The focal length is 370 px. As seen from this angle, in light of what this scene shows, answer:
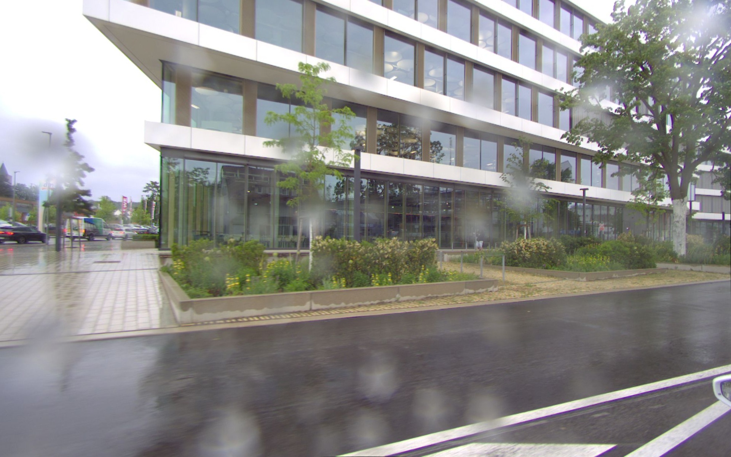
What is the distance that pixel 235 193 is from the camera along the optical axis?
177 ft

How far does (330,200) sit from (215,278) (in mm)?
27149

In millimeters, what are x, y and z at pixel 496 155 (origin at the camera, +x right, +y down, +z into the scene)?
(10933, -6178, 31889)

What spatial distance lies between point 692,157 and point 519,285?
1593 cm

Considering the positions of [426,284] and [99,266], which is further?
[99,266]

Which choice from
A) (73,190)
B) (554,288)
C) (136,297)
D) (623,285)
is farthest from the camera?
(73,190)

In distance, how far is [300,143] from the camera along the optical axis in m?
11.6

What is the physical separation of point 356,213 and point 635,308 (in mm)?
11332

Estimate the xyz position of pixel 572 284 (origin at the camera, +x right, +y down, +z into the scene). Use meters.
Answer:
(5.67, 1.41, 10.41)

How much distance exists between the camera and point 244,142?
20.7 meters

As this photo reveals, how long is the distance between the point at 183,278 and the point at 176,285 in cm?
55

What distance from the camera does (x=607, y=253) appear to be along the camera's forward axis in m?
14.7

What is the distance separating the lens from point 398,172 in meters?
26.9

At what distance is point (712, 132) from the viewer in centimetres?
1744

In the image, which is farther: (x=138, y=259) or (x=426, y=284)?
(x=138, y=259)

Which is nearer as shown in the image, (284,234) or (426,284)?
(426,284)

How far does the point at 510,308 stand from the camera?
48.7ft

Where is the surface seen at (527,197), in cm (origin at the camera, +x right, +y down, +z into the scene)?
(741, -152, 1742)

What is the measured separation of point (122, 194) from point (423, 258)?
274 feet

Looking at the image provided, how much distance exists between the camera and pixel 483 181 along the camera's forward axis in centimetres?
3073

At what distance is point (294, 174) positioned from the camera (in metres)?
11.2

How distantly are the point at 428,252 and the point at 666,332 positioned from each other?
55.0 ft

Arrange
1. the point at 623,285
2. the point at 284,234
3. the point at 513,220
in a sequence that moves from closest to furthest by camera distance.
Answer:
the point at 623,285, the point at 513,220, the point at 284,234
